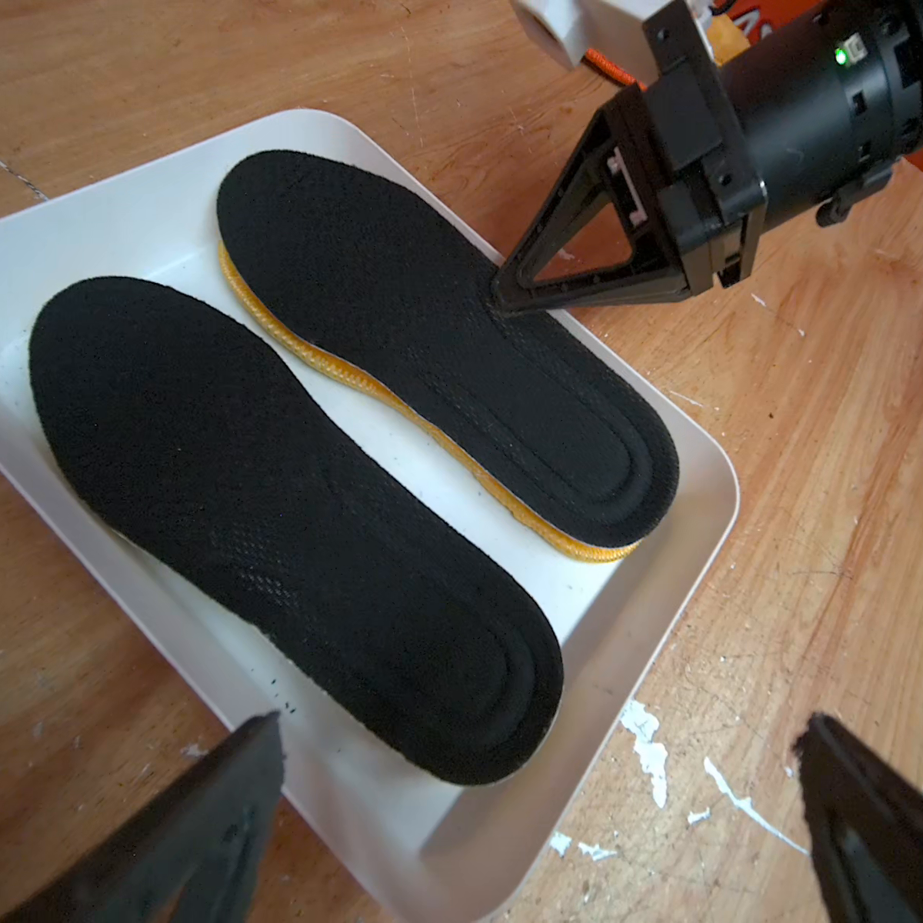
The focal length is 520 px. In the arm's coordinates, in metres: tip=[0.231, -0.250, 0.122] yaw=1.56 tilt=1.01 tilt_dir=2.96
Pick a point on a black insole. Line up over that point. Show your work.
Black insole: pixel (194, 444)
Going straight down, the gripper lands at: (467, 748)
Gap right in the picture ≈ -0.104 m
Gap up in the picture ≈ 0.090 m
Picture right, in the arm's axes = (cos(yaw), sin(yaw)) = (cos(1.56), sin(1.56)) = (0.011, 1.000)
Picture up, in the arm's axes = (-sin(yaw), cos(yaw)) = (-1.000, 0.011)
Move = gap right · picture right + gap up · picture up = -0.104 · (0.011, 1.000) + 0.090 · (-1.000, 0.011) = (-0.091, -0.103) m
New position = tip + move = (0.231, -0.250) + (-0.091, -0.103) = (0.140, -0.353) m
Distance to move = √((-0.091)² + (-0.103)²) = 0.137 m
Lined up to begin with (within 0.02 m)? 0.137 ≥ 0.02, so no
